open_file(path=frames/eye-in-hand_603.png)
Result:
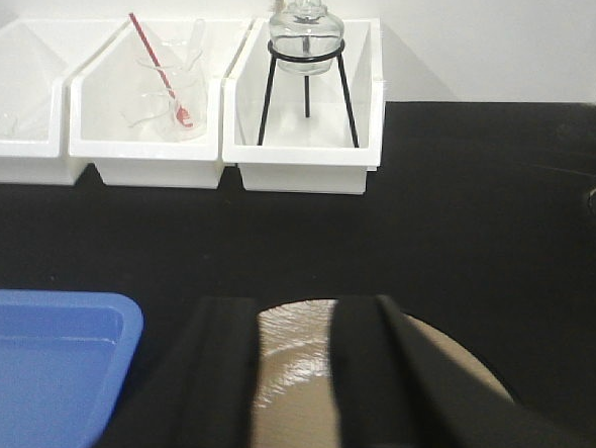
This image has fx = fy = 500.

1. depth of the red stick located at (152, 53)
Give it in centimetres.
59.9 cm.
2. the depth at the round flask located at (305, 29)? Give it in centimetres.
49.4 cm.
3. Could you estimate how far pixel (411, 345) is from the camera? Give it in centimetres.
9.1 cm.
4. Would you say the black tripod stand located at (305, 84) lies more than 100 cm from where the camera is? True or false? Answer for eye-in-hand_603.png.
False.
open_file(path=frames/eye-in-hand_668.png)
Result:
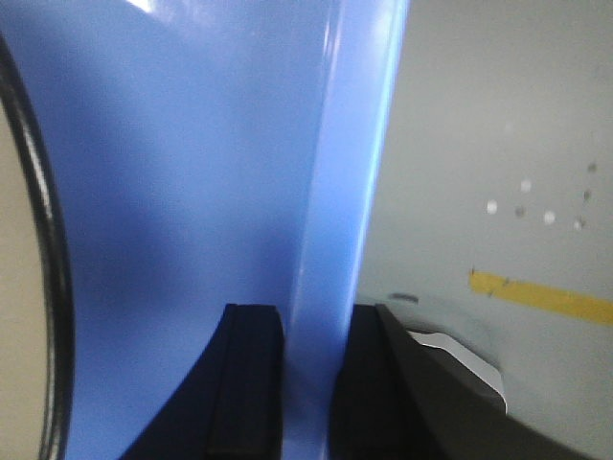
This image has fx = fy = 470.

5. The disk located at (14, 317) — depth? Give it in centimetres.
13.9 cm.
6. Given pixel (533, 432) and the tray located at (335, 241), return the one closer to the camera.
Pixel (533, 432).
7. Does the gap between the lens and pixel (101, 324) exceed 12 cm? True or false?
True.
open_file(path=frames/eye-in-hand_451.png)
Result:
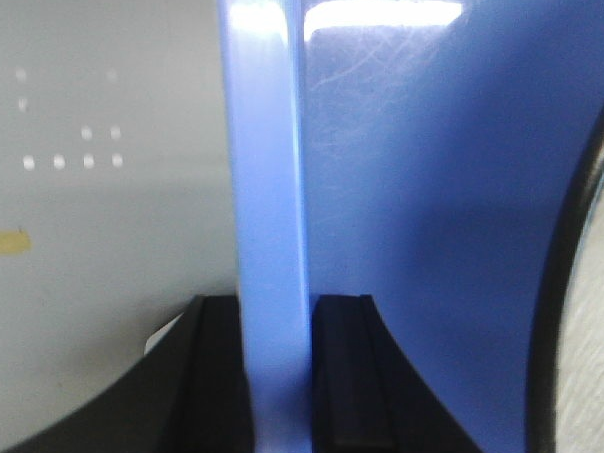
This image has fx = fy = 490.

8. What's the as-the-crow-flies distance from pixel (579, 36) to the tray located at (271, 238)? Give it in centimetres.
11.1 cm.
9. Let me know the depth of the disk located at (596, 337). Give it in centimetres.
14.7 cm.
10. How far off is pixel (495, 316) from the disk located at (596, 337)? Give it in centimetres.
2.7 cm.
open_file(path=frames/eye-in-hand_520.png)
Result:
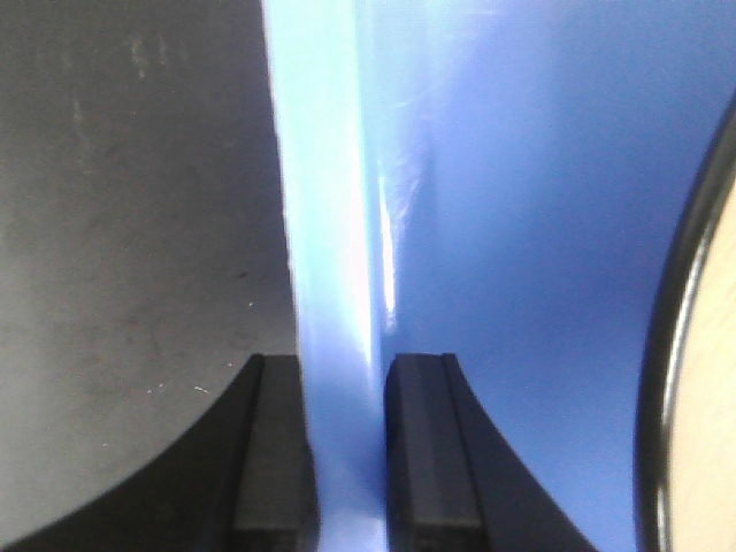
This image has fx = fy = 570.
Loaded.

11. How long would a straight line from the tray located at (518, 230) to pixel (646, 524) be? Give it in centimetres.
6.9 cm.
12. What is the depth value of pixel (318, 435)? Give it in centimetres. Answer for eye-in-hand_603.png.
31.8 cm.
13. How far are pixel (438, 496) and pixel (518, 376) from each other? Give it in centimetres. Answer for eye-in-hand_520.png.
8.5 cm.
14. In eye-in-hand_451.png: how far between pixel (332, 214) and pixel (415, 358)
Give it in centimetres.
5.2 cm.
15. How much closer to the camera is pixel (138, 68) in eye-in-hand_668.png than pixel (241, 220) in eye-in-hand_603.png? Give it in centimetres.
35.7 cm.
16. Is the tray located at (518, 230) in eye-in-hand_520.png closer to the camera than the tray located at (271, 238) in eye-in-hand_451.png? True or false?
False.
